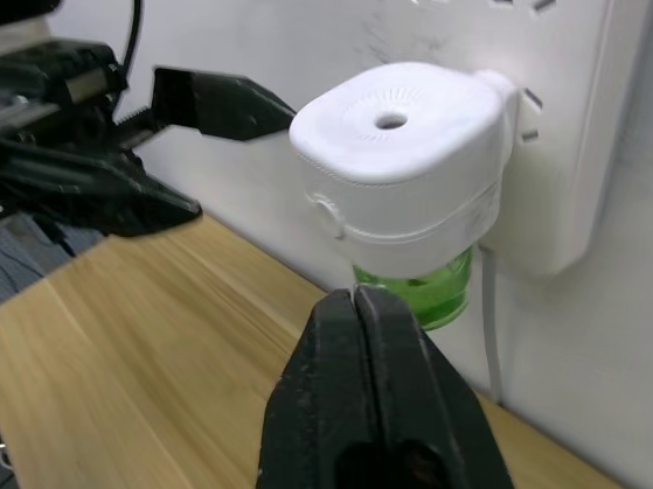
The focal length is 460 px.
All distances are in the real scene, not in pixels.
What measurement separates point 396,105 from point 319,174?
0.115 ft

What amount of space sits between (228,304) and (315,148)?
13.18 inches

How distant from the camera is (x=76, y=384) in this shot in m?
0.406

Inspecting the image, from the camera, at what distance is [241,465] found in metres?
0.323

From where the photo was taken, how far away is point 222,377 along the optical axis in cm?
38.1

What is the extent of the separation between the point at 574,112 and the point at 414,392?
0.456 ft

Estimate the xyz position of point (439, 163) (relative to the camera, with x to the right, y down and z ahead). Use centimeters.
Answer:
(3.0, -2.1, 12.2)

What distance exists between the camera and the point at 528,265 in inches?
8.38

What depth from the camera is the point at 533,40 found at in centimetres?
15.4

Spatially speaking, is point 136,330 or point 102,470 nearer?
point 102,470

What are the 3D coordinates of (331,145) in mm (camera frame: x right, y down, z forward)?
(1, -28, 131)

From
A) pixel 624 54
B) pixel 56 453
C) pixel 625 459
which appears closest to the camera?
pixel 624 54

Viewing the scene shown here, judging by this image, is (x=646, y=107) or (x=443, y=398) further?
(x=646, y=107)

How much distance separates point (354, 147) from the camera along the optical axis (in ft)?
0.421

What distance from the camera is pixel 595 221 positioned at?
18.5cm

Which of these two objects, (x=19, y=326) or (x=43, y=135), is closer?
(x=43, y=135)

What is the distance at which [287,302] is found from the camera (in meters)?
0.432

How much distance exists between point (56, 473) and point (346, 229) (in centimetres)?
35.9

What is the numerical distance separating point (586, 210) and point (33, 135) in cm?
21.1

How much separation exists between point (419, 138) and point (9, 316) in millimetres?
539

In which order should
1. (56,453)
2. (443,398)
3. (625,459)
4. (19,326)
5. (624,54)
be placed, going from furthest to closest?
(19,326) > (56,453) > (625,459) > (624,54) > (443,398)

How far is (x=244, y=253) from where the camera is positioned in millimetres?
497

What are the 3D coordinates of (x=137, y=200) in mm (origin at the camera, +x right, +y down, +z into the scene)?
(-56, -13, 134)
